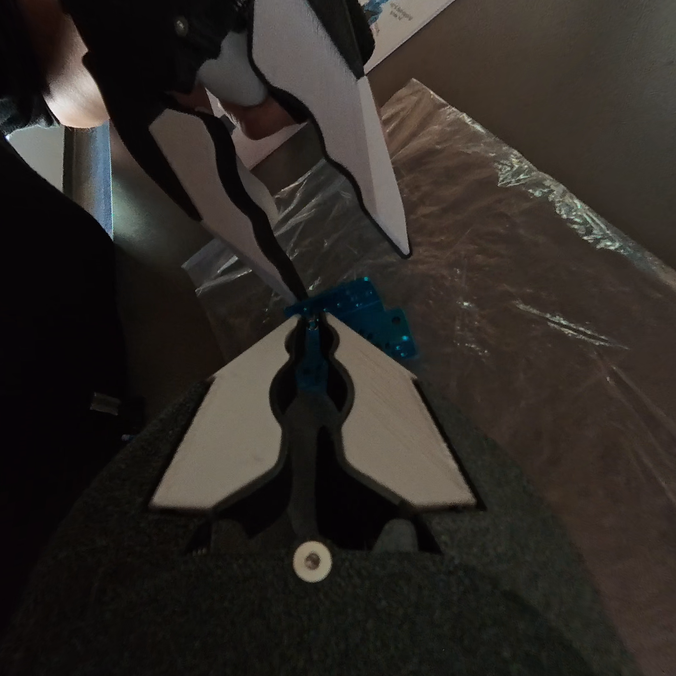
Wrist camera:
more remote of point (575, 203) and point (493, 480) - point (575, 203)
point (240, 393) camera depth - 8.8 cm
Euclidean point (400, 98)–point (240, 393) - 19.6 cm
measured distance point (493, 480) to point (244, 433) - 5.5 cm
closer to camera (point (504, 333) vs point (460, 29)) - point (504, 333)
